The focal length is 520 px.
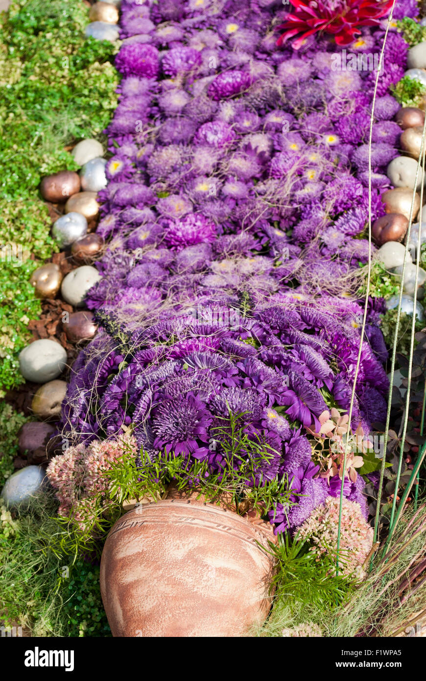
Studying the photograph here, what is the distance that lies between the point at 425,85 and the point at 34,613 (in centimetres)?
398

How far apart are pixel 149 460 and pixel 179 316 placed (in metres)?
0.79

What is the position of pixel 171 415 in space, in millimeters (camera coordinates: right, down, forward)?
(-157, 286, 1997)

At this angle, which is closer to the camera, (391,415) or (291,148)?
(391,415)

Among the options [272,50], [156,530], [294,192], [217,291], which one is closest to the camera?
[156,530]

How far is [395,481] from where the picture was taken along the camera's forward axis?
2.11 meters

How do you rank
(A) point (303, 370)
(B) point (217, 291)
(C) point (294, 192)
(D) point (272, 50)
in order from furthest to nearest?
(D) point (272, 50), (C) point (294, 192), (B) point (217, 291), (A) point (303, 370)

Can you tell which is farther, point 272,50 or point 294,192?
point 272,50

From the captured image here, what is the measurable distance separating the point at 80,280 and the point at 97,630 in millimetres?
1997

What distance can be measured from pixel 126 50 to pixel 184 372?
335 centimetres

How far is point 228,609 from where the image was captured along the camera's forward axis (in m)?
1.71

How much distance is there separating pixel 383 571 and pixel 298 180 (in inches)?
93.7

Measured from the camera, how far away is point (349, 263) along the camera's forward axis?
10.0ft

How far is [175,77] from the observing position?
13.8 feet

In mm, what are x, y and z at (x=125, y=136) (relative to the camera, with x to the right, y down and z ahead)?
(-673, -1562, 4020)

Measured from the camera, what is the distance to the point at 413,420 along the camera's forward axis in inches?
93.4

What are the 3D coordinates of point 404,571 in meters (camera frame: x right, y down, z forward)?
(0.71, 0.86, 1.95)

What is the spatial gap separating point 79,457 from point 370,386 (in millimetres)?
1365

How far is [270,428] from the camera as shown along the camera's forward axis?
79.2 inches

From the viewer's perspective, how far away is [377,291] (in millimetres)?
2941

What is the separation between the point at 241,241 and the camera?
10.6 ft

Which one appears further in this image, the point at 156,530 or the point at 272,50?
the point at 272,50

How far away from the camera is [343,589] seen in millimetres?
1920
